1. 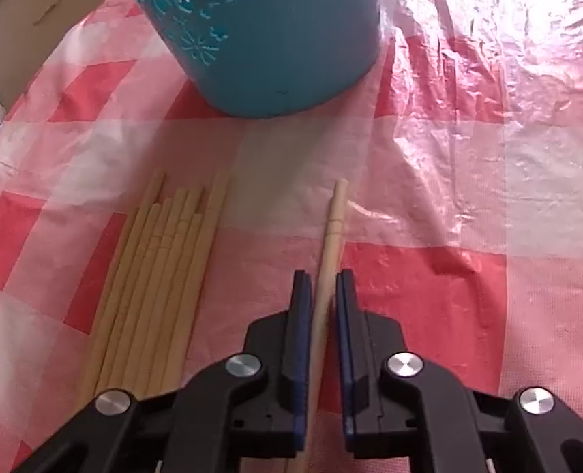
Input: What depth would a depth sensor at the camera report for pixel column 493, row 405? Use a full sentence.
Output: From where the picture was taken, pixel column 493, row 405 is about 7.3 cm away.
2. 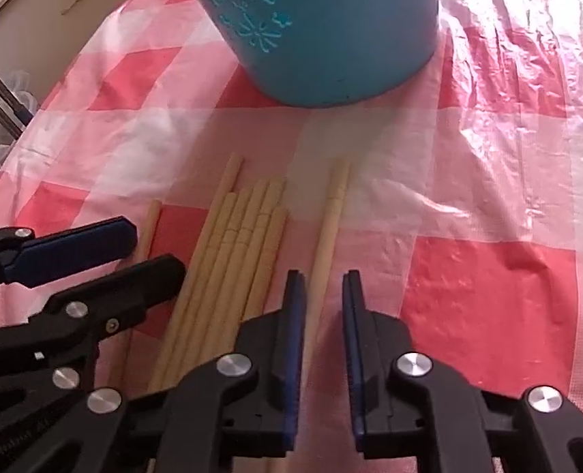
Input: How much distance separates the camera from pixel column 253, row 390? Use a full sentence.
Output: Pixel column 253, row 390 sits 8.2 cm from the camera.
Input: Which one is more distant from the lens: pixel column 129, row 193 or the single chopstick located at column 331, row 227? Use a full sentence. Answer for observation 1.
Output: Of pixel column 129, row 193 and the single chopstick located at column 331, row 227, the more distant from the viewpoint is pixel column 129, row 193.
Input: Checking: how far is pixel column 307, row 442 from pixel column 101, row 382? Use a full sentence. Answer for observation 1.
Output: From pixel column 307, row 442 to pixel column 101, row 382 it is 7.9 cm.
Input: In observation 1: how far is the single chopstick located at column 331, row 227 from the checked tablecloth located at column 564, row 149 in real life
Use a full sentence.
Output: Between the checked tablecloth located at column 564, row 149 and the single chopstick located at column 331, row 227, the distance is 9.3 cm.
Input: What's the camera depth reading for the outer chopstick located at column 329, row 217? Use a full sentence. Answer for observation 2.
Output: The outer chopstick located at column 329, row 217 lies at roughly 14.8 cm from the camera.
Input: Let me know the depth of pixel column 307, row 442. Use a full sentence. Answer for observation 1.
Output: Seen from the camera, pixel column 307, row 442 lies at a depth of 11.1 cm.
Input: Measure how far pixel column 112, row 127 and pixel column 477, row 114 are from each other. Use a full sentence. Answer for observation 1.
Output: distance from pixel column 112, row 127 to pixel column 477, row 114 is roughly 18.8 cm
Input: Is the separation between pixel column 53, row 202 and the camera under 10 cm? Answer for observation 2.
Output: No.
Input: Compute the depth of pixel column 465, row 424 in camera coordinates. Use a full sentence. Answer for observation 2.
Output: From the look of it, pixel column 465, row 424 is 6.3 cm from the camera.
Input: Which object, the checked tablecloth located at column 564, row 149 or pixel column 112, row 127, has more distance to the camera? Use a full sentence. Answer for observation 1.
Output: Between the checked tablecloth located at column 564, row 149 and pixel column 112, row 127, the one lying at greater depth is pixel column 112, row 127.
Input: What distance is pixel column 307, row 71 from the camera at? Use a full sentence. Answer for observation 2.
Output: Pixel column 307, row 71 has a depth from the camera of 15.8 cm.
